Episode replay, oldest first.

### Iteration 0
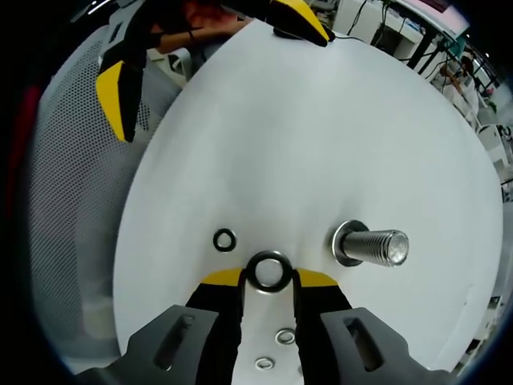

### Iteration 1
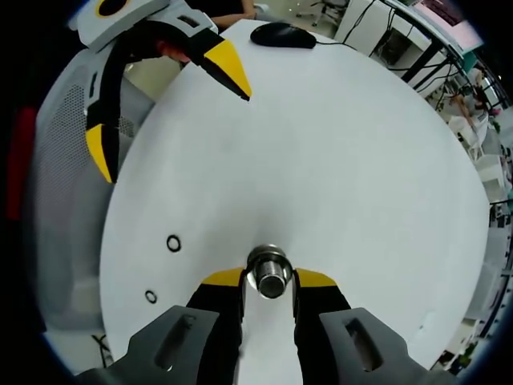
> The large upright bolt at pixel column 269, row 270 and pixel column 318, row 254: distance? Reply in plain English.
The estimated distance from pixel column 318, row 254 to the large upright bolt at pixel column 269, row 270 is 3.0 inches.
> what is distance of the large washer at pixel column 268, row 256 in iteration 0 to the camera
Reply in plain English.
From where the picture was taken, the large washer at pixel column 268, row 256 in iteration 0 is about 4.9 inches away.
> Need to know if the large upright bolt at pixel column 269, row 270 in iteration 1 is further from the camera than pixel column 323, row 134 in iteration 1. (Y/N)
N
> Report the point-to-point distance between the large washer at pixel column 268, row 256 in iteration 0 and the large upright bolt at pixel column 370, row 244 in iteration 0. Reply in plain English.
Straight-line distance, the large washer at pixel column 268, row 256 in iteration 0 to the large upright bolt at pixel column 370, row 244 in iteration 0: 3.0 inches.
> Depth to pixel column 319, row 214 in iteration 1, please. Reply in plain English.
The camera is separated from pixel column 319, row 214 in iteration 1 by 6.5 inches.
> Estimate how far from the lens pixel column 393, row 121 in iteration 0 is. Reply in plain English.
The estimated depth of pixel column 393, row 121 in iteration 0 from the camera is 6.0 inches.
